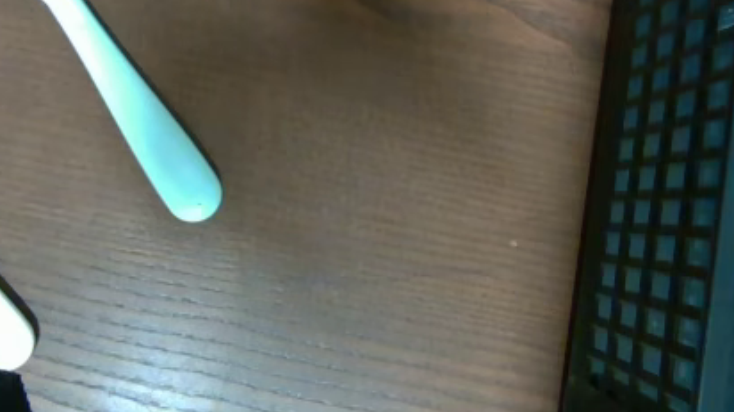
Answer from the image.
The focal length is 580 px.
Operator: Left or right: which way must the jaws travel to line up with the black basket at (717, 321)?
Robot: That's right.
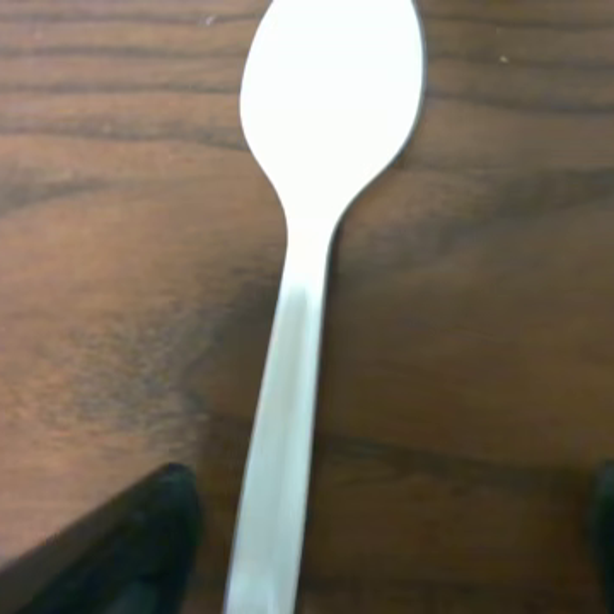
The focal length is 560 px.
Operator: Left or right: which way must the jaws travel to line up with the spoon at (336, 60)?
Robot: That's left.
